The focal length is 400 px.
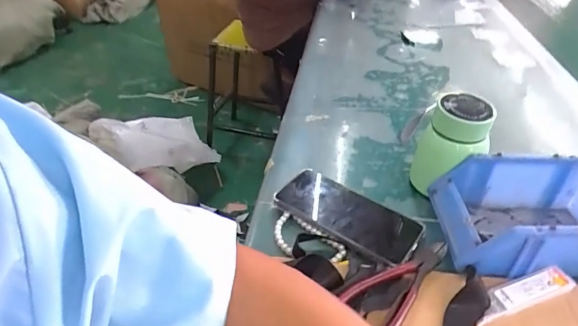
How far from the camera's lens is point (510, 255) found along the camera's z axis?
0.374 metres

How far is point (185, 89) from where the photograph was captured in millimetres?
2479

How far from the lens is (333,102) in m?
0.710

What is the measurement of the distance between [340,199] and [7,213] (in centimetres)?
35.9

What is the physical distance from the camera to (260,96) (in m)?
2.059

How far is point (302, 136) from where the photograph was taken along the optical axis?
23.99 inches

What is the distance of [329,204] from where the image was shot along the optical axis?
0.467 meters

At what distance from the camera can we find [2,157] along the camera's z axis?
167 millimetres

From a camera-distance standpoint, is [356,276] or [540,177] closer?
[356,276]

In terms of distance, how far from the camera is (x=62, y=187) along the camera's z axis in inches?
7.34

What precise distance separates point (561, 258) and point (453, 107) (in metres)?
0.185

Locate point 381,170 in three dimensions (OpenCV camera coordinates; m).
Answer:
(0.128, 0.010, 0.550)

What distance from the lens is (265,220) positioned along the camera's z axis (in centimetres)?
51.0

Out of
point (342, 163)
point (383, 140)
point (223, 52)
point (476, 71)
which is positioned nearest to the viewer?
point (342, 163)

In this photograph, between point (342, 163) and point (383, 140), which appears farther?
point (383, 140)

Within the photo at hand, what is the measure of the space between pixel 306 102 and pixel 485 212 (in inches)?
14.17

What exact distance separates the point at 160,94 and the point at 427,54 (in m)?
1.997

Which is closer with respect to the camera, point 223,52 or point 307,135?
point 307,135

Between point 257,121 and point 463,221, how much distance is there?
1827mm

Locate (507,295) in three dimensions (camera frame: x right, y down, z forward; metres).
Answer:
(0.198, 0.120, 0.360)

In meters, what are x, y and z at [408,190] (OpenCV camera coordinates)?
(0.154, 0.036, 0.514)

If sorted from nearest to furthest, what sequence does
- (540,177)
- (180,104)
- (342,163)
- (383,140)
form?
(540,177) → (342,163) → (383,140) → (180,104)
